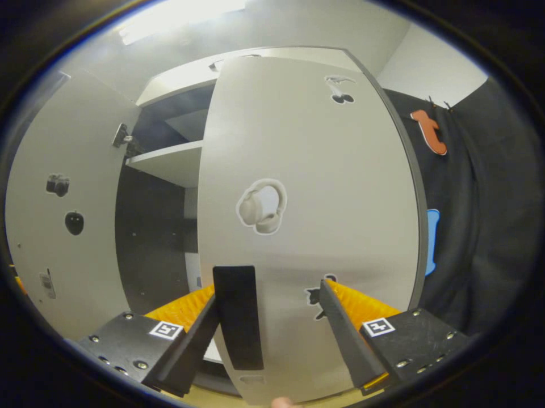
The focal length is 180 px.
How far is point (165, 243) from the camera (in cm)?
41.2
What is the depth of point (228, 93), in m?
0.202
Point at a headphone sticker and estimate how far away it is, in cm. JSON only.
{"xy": [256, 219], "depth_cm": 17.8}
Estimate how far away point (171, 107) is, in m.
0.317
